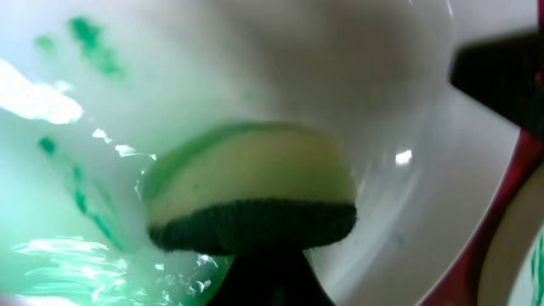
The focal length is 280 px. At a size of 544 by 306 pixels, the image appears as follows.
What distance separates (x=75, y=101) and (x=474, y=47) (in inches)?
4.85

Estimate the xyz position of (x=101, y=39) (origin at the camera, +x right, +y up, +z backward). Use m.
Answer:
(-0.038, 0.026, -0.061)

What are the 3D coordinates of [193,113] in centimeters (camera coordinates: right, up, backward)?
(-2.2, 1.1, -7.6)

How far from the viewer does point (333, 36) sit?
0.08 metres

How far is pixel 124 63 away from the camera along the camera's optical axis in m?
0.07

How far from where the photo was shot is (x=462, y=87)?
97 millimetres

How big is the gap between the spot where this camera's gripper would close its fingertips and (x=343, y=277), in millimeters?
50

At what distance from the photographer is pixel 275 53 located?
78 millimetres

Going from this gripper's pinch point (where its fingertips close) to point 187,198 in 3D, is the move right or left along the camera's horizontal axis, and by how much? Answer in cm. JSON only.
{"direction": "left", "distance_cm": 2.5}

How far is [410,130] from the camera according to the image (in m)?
0.11

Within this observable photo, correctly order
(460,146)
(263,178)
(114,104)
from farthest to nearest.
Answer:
(460,146)
(263,178)
(114,104)

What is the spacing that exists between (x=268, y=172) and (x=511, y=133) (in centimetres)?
12.3

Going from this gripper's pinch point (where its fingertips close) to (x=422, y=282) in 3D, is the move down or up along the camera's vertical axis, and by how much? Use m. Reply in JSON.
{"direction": "down", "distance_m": 0.037}

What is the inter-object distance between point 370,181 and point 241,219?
5.5 centimetres

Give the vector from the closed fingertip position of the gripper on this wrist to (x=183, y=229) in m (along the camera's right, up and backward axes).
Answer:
(-0.027, 0.010, 0.010)

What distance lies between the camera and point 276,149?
87 mm

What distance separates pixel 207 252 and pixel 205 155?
0.106 feet

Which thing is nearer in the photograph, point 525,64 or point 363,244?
point 525,64

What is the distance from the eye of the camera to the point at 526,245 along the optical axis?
0.16 m

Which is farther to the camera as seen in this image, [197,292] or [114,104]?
[197,292]

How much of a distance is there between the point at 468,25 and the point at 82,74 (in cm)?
12.0

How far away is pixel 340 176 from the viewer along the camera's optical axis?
100 mm

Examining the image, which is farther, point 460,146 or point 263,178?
point 460,146

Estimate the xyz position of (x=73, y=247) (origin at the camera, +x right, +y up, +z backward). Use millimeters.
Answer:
(-56, -26, -76)

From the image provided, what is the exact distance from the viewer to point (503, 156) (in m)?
0.14

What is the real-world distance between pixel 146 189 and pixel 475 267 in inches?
7.62

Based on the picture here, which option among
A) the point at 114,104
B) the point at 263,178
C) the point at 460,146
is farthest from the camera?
the point at 460,146
